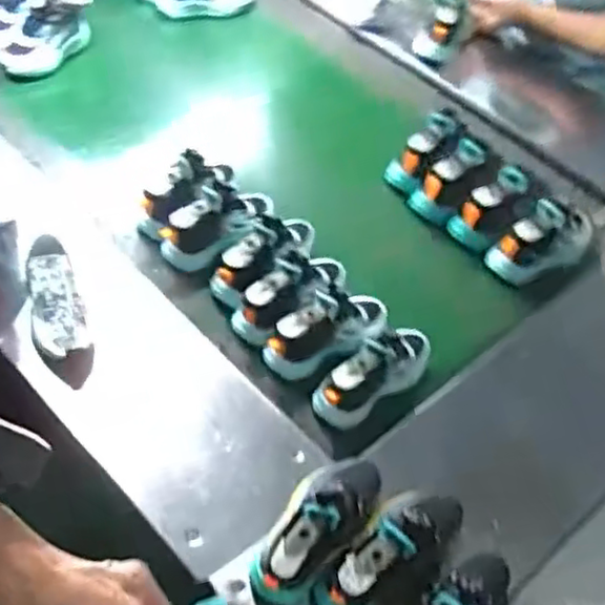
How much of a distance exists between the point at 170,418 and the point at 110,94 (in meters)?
0.848

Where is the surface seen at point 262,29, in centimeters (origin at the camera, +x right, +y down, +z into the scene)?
(-9.7, -55.5, 159.5)

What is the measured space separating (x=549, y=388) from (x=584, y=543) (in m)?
0.227

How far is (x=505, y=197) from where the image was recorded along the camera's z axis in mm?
1244

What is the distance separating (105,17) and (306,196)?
22.52 inches

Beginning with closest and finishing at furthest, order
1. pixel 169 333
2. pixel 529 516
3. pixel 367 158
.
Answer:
pixel 529 516
pixel 169 333
pixel 367 158

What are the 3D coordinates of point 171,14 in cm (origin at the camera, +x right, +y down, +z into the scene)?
(-28.2, -58.7, 156.2)

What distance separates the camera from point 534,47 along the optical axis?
1.633m

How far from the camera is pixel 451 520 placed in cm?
87.6

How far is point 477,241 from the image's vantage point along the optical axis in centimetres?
125.4

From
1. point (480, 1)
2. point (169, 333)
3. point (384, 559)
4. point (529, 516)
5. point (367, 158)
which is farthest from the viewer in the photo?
point (480, 1)

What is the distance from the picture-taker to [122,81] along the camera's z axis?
60.00 inches

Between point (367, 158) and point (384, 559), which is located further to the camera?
point (367, 158)

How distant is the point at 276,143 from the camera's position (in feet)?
4.691

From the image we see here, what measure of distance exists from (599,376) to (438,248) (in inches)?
14.26

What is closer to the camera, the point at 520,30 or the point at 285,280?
the point at 285,280

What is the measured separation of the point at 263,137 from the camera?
143.3cm

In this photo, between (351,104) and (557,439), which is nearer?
(557,439)

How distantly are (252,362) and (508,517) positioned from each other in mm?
400

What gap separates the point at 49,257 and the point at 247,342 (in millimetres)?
312

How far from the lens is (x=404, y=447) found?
98.7cm

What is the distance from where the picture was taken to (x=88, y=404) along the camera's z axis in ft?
3.165

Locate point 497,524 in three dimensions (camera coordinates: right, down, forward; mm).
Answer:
(249, 290, 928)
